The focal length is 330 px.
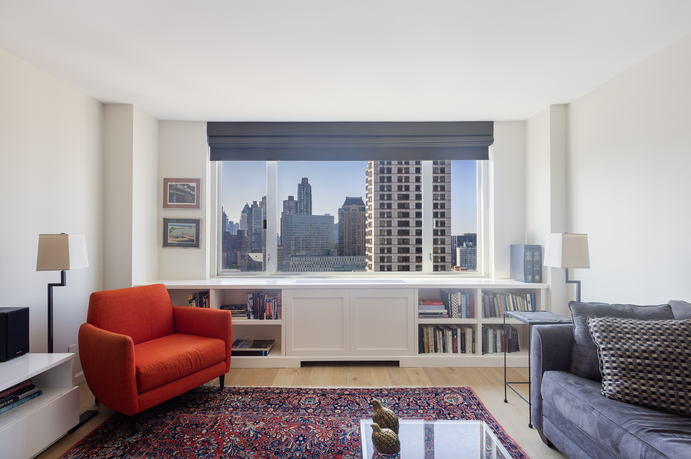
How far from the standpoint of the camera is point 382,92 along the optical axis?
283 centimetres

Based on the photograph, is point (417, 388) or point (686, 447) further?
point (417, 388)

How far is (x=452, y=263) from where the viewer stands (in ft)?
12.5

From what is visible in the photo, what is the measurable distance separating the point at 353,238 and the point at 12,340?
2887 mm

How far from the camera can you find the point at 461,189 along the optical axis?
12.7ft

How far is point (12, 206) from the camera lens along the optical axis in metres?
2.27

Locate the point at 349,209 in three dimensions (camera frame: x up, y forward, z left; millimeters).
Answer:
(235, 3877, -46)

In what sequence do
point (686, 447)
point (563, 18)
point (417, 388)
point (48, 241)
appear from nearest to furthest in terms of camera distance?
point (686, 447), point (563, 18), point (48, 241), point (417, 388)

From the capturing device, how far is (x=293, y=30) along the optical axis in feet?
6.51

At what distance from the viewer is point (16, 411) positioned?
1822 mm

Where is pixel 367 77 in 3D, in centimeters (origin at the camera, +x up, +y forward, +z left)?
(118, 255, -17)

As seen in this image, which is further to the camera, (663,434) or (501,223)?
(501,223)

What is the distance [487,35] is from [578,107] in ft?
5.06

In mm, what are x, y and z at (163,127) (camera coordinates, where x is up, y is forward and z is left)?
(1099, 3557, 1955)

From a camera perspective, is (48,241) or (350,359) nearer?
(48,241)

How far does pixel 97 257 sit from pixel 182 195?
0.97m

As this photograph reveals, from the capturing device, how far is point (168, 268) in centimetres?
354

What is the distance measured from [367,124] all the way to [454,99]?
0.96m

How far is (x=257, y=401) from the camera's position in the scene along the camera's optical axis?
2516mm

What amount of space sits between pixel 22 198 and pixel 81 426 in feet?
5.32

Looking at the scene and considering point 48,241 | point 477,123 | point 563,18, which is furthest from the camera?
point 477,123

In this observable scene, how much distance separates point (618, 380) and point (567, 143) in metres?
2.30

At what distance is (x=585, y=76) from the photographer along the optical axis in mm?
2570
